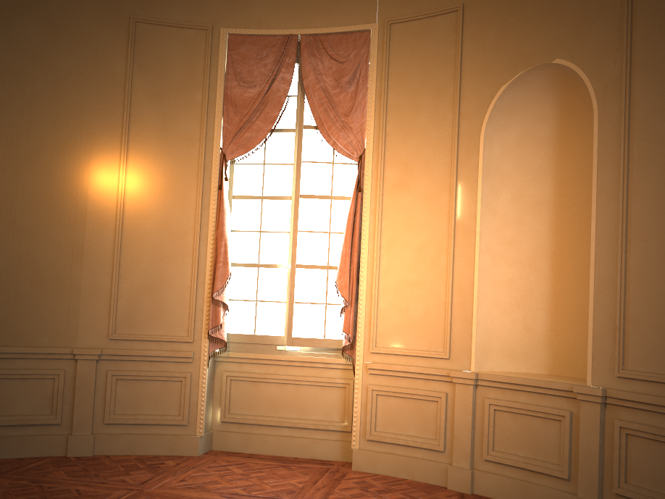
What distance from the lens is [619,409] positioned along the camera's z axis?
12.6ft

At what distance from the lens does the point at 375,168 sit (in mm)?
5429

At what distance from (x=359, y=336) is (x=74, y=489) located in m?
2.37

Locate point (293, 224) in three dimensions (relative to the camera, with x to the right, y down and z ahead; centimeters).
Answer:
(-34, -21, 570)

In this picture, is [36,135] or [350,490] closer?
[350,490]

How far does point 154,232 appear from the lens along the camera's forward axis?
5.67 m

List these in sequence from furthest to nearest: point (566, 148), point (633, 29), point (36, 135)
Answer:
1. point (36, 135)
2. point (566, 148)
3. point (633, 29)

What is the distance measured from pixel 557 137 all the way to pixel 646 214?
1316 millimetres

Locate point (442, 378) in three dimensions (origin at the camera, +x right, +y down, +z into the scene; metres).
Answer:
(0.85, 1.00, 4.89)

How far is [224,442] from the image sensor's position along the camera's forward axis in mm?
5723

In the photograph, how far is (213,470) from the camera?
16.5 ft

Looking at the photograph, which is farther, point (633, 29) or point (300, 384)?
point (300, 384)

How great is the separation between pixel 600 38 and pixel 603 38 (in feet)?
0.06

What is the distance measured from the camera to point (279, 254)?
583 centimetres

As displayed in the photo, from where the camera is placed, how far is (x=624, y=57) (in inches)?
160

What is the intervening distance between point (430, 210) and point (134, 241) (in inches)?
101

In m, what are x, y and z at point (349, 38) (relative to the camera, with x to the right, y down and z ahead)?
(0.15, -1.84, 5.69)

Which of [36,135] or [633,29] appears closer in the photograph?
[633,29]

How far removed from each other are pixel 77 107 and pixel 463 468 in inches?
170

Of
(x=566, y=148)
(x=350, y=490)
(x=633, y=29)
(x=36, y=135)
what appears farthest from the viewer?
(x=36, y=135)

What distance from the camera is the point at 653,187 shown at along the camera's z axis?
3797mm

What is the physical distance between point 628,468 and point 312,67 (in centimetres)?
404

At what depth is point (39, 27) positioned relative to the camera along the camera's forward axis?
219 inches
